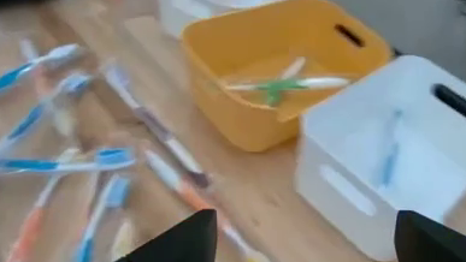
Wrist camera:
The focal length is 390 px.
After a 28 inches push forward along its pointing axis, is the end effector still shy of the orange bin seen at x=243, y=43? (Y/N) N
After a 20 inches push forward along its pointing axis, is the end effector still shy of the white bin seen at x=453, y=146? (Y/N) N
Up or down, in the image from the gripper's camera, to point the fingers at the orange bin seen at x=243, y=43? Up
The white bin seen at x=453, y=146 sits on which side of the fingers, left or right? Right
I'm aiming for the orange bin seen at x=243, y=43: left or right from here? Left
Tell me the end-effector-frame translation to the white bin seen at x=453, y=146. Right: 7.5 inches, down: 3.2 inches, forward: 12.2 inches
